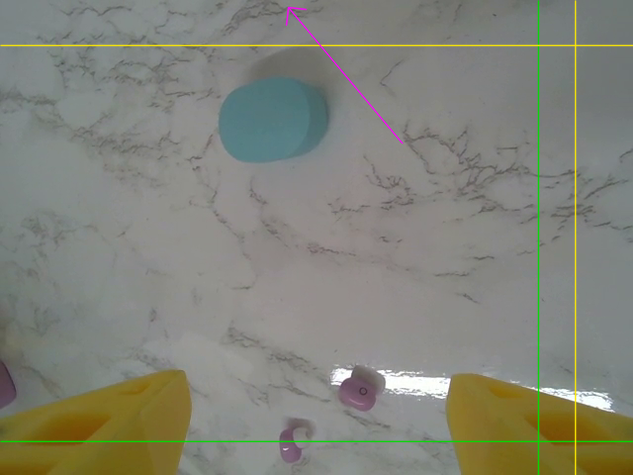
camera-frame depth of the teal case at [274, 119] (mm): 196
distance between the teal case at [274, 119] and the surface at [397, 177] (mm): 68
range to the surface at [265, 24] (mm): 216
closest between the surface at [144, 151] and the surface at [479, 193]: surface at [479, 193]
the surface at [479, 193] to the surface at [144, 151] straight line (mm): 231
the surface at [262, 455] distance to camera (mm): 284
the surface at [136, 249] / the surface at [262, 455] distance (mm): 185
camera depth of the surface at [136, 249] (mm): 312
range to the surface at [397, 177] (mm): 196
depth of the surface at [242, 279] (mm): 261
